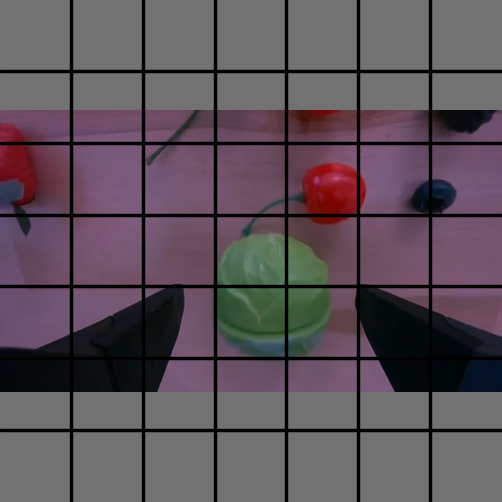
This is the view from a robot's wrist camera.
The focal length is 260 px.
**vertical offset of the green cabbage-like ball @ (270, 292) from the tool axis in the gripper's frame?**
up by 1.1 cm

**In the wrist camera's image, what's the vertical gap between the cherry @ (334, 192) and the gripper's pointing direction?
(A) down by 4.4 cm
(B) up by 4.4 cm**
B

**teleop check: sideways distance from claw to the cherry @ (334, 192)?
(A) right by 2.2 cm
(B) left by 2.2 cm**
A

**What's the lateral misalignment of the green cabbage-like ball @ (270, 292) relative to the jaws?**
left by 0.4 cm

